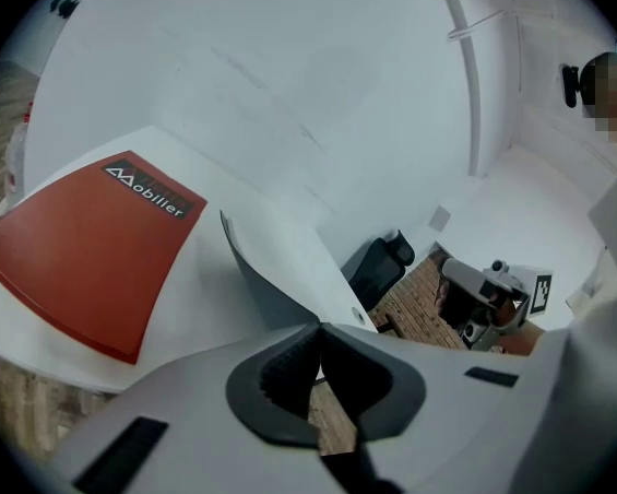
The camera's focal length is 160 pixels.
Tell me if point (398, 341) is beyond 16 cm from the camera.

no

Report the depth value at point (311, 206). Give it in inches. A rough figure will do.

around 30 in

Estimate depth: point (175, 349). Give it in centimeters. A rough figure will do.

around 11 cm

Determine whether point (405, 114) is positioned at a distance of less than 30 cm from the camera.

no

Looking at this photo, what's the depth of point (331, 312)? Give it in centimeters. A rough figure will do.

around 38 cm

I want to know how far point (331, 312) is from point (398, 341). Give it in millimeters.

around 321 mm

